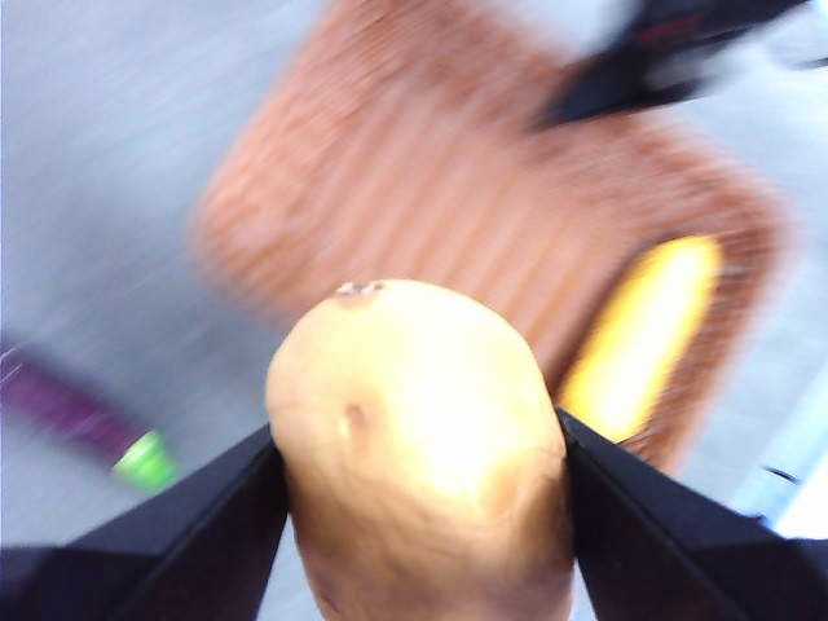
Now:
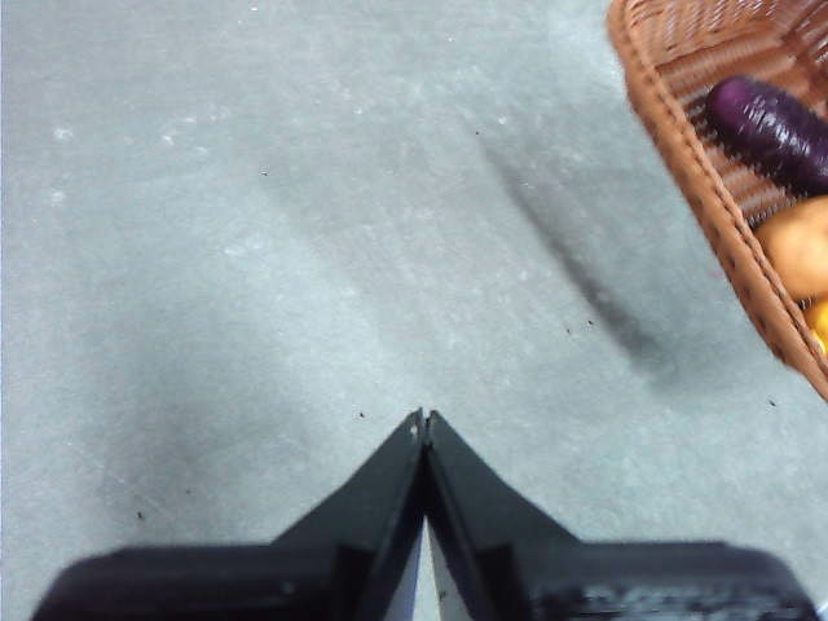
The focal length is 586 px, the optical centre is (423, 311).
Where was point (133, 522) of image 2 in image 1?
out of view
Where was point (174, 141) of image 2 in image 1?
out of view
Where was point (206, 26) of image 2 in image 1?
out of view
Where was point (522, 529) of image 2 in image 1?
on the gripper
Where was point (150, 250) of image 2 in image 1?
out of view
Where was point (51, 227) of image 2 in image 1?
out of view
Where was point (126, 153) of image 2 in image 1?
out of view
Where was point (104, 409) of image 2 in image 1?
out of view
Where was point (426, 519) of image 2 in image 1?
on the gripper
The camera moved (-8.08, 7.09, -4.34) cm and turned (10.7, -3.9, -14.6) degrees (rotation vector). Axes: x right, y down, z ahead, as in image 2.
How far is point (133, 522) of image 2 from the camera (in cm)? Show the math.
In image 1: out of view, so can't triangulate
Depth ≈ 34.5 cm
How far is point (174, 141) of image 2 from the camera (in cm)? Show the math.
In image 1: out of view, so can't triangulate
Depth ≈ 52.1 cm
